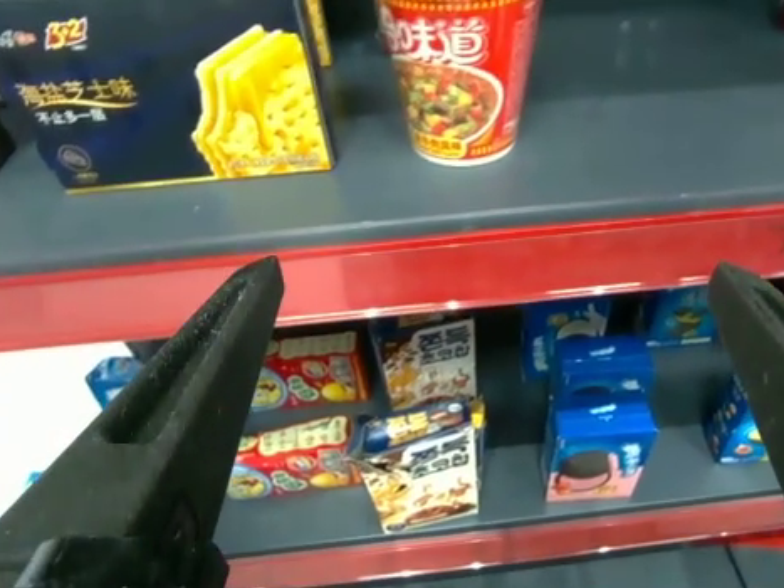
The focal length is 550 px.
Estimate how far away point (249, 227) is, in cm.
29.3
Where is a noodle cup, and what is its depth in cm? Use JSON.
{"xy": [457, 41], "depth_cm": 26.5}
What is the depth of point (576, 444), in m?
0.536
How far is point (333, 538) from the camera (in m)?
0.603
